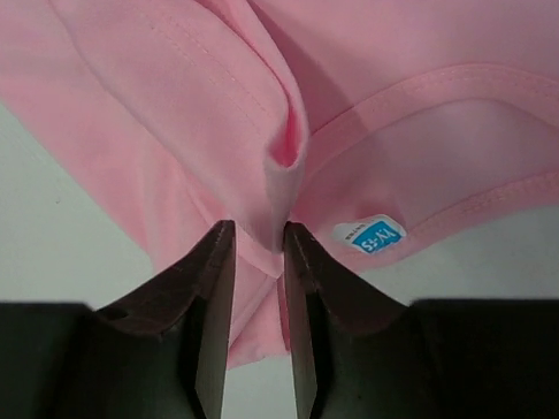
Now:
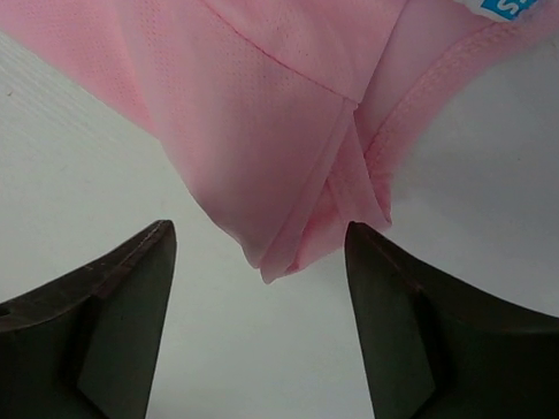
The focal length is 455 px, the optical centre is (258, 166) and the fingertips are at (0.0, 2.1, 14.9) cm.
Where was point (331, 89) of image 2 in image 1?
[259, 269]
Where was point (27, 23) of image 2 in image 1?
[83, 171]
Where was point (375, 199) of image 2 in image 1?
[280, 335]
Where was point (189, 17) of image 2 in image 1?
[185, 204]
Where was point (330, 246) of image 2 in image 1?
[248, 359]
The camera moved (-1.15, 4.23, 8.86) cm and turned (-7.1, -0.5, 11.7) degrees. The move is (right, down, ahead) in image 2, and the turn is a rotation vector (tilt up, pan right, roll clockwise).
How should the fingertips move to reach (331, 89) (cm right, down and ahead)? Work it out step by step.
Same point in image 1: (259, 269)
Lens distortion: small
Without the rotation = (259, 269) rotated by (7.1, 0.5, -11.7) degrees = (278, 209)
Disparity in y = 209 − 89 = 120 px
Pixels from centre = 209 − 166 = 43 px
Depth = (focal length × move down − pixels from centre × move ahead) ÷ disparity = (455 × 4.23 − 43 × 8.86) ÷ 120 = (1924.65 − 380.98) ÷ 120 = 1543.67 ÷ 120 = 12.9 cm
Right of the camera = (x − centre x) × depth ÷ focal length = (331 − 258) × 12.9 ÷ 455 = 2.1 cm
Down from the camera = (y − centre y) × depth ÷ focal length = (89 − 166) × 12.9 ÷ 455 = -2.2 cm
Offset = (right, down, depth) − fingertips = (2.1, -2.2, 12.9) − (0.0, 2.1, 14.9) = (2.1, -4.3, -2.0) cm
Would closing now pinch that exact spot? no
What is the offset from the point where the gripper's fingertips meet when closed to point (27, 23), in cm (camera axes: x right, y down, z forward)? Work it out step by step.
Same point in image 1: (83, 171)
Lens distortion: small
Without the rotation = (83, 171) rotated by (7.1, 0.5, -11.7) degrees = (86, 150)
Disparity in y = 150 − 23 = 127 px
Pixels from centre = 150 − 166 = -16 px
Depth = (focal length × move down − pixels from centre × move ahead) ÷ disparity = (455 × 4.23 − (-16) × 8.86) ÷ 127 = (1924.65 − (-141.76)) ÷ 127 = 2066.41 ÷ 127 = 16.3 cm
Right of the camera = (x − centre x) × depth ÷ focal length = (27 − 258) × 16.3 ÷ 455 = -8.3 cm
Down from the camera = (y − centre y) × depth ÷ focal length = (23 − 166) × 16.3 ÷ 455 = -5.1 cm
Offset = (right, down, depth) − fingertips = (-8.3, -5.1, 16.3) − (0.0, 2.1, 14.9) = (-8.3, -7.2, 1.4) cm
Would closing now pinch that exact spot? no
